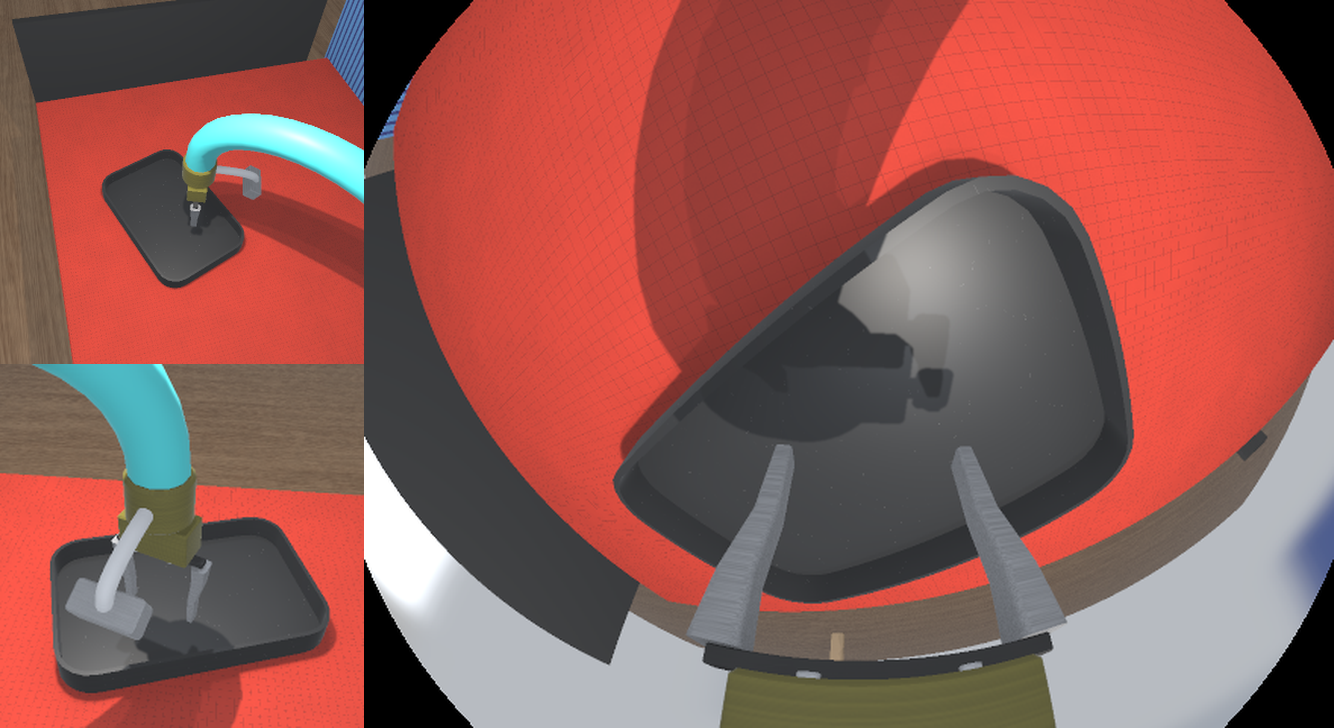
Question: How far back from the lens is the surface at (1209, 351)?
Answer: That's 5.1 inches.

Question: Taking depth into account, what's the distance between the surface at (634, 480) and the tray @ (902, 396)?
Answer: Close to 7.1 inches.

Question: Please tell me the depth of the tray @ (902, 396) as seen from the camera.
Answer: Around 5.7 inches.

Question: Between the surface at (634, 480) and the surface at (954, 614), which is nearer the lens?
Answer: The surface at (634, 480), by the look of it.

Question: The surface at (599, 617) or the surface at (1144, 297): which one is farther away from the camera?
Answer: The more distant is the surface at (599, 617).

